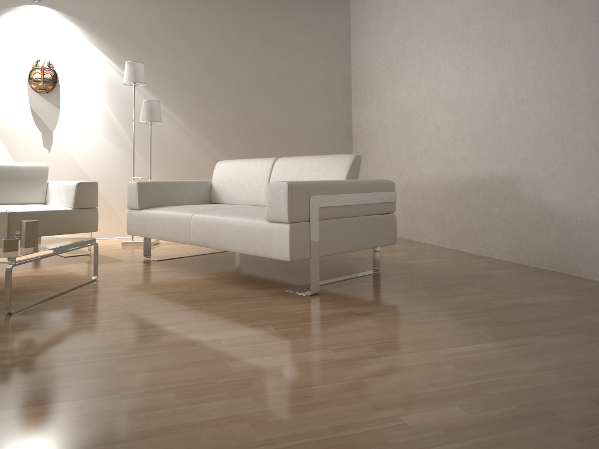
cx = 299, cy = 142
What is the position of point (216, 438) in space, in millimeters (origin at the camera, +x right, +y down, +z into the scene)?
(-192, 688, 1189)

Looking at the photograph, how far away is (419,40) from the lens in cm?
466

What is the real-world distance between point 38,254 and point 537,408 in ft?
7.30

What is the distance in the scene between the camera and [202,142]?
543 centimetres

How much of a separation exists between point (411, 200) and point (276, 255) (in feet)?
8.13

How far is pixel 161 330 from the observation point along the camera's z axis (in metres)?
2.04

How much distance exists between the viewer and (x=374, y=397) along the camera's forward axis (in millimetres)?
1402

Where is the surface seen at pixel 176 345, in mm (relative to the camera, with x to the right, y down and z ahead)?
(-444, 733, 1846)

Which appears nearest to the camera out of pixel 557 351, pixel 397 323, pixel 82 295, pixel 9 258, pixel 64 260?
pixel 557 351

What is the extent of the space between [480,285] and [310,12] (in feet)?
13.0

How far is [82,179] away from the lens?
16.5ft

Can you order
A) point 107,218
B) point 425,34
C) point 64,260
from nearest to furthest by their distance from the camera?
point 64,260 < point 425,34 < point 107,218

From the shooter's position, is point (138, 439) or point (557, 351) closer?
point (138, 439)

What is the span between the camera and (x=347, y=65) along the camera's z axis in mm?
6036

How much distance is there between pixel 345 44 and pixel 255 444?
5.26m

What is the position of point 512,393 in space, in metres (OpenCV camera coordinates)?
(0.59, 0.69, 1.42)

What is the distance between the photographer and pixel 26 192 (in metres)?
4.19

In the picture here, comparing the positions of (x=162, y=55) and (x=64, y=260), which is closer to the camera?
(x=64, y=260)

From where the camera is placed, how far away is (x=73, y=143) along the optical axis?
502cm

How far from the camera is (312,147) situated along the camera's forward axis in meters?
5.83

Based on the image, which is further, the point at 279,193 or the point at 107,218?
the point at 107,218

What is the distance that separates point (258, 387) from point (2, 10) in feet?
15.7

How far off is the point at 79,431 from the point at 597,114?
2.90 metres
